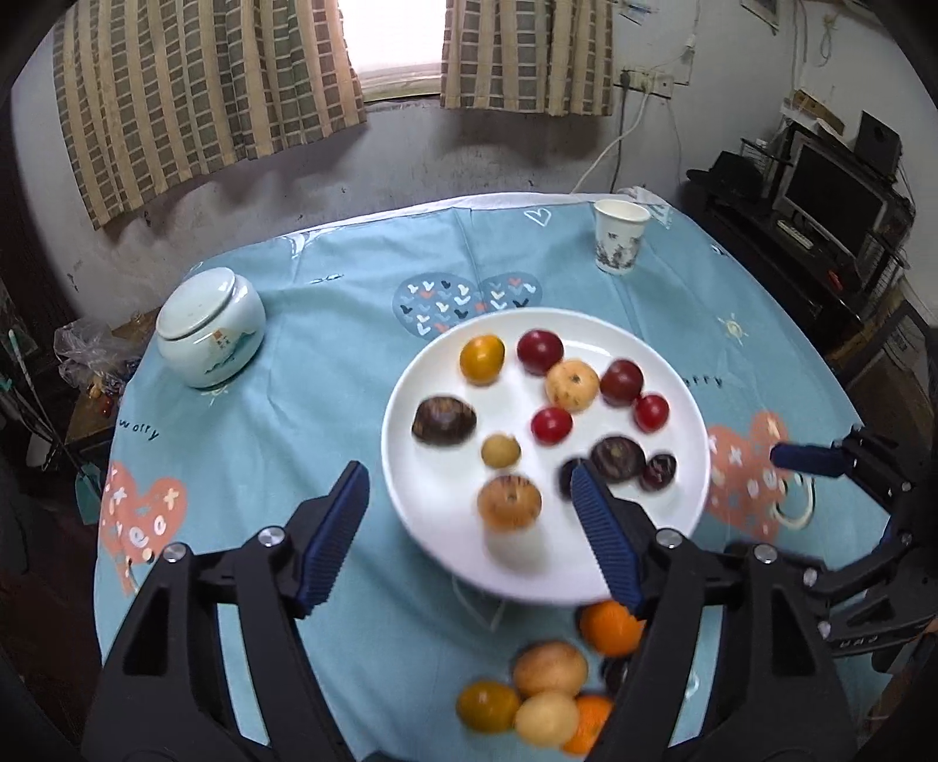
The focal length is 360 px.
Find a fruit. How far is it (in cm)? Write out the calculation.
Location: (539, 347)
Edge pixels: (522, 365), (556, 334)
Apparent size = √((556 - 522)² + (365 - 334)²) = 46 px
Actual size ≈ 3.9 cm
Depth = focal length · actual size / apparent size = 360 · 3.9 / 46 = 30.5 cm
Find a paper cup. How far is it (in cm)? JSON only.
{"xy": [620, 220], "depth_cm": 36.4}
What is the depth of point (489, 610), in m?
0.199
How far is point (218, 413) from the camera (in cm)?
29.8
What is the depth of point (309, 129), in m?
0.623
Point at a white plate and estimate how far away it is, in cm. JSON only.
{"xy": [545, 562], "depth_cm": 21.5}
